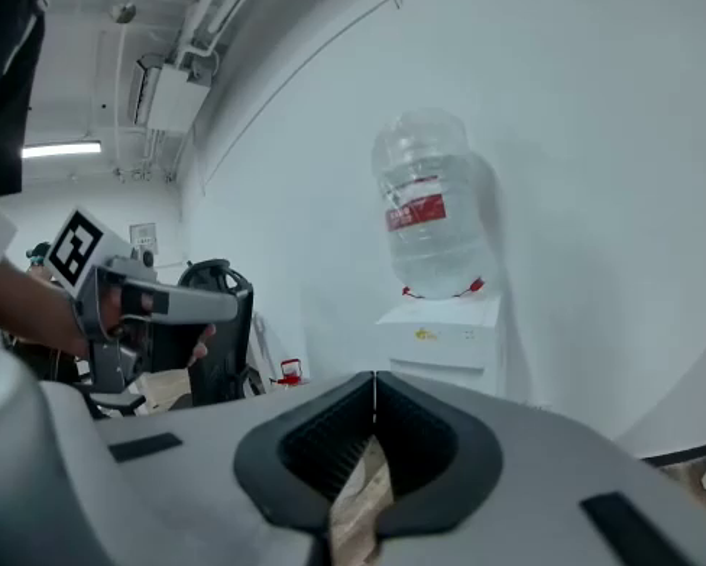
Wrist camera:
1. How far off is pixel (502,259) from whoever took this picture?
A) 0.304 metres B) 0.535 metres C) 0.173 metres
B
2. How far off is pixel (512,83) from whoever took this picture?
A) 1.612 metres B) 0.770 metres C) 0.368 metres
C
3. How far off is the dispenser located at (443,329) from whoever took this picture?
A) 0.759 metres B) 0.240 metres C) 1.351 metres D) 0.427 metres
D
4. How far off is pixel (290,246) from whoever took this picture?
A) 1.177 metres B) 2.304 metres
A
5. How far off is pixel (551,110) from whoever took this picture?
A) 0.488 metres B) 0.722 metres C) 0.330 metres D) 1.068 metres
C
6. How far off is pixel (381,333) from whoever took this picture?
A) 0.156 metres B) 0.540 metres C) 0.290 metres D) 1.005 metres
B
